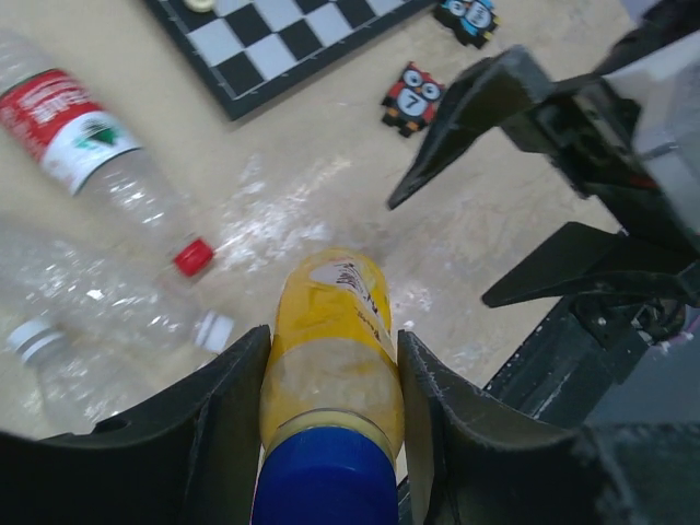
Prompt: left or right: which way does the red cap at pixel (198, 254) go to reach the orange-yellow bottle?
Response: right

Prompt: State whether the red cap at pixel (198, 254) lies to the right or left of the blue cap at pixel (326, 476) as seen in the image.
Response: left

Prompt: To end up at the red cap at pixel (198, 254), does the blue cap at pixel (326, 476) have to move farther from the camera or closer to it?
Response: farther

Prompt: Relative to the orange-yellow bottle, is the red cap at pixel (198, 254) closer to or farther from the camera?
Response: farther

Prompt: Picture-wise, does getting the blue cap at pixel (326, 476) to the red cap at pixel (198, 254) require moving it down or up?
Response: up

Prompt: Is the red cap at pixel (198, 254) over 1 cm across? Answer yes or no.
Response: yes

